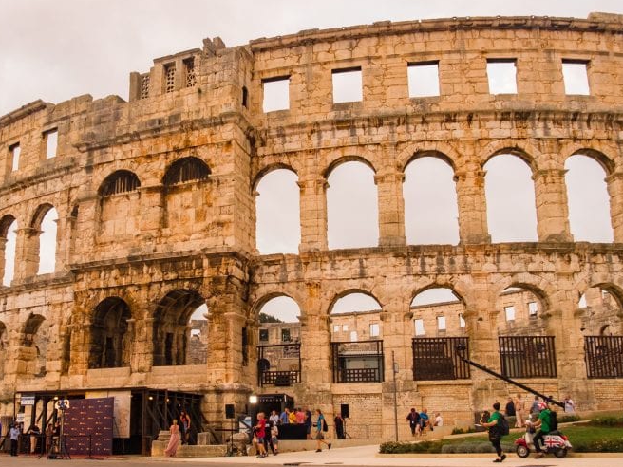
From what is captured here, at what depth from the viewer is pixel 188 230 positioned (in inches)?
992

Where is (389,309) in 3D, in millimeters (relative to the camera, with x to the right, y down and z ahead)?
(2803, 2768, 24853)

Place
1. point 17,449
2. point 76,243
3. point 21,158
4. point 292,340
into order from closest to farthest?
point 17,449
point 76,243
point 21,158
point 292,340

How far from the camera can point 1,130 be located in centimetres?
3375

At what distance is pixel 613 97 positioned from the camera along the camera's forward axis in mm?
28205

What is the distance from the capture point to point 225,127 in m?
25.6

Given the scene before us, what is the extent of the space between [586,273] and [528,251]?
2216 millimetres

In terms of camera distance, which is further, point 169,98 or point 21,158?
point 21,158

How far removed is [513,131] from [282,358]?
23630 millimetres

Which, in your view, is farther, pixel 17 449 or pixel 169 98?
pixel 169 98

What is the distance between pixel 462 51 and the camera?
27897 mm

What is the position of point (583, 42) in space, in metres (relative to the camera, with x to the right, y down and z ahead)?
(10.92, -7.72, 28.58)

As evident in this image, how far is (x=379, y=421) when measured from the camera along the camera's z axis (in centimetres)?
2445

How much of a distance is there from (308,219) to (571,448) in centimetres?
1359

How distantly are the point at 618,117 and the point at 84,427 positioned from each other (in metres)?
22.8

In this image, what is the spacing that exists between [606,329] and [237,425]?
83.3 ft

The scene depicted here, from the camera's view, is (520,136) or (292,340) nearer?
(520,136)

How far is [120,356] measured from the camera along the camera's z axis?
27.5m

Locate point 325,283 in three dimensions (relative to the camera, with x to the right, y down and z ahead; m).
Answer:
(0.49, 1.85, 25.24)

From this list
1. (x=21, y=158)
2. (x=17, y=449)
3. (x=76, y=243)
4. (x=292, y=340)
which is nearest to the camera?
(x=17, y=449)

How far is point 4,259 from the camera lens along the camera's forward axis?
1288 inches

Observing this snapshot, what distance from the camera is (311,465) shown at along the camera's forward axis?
1508cm

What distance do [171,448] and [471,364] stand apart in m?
9.82
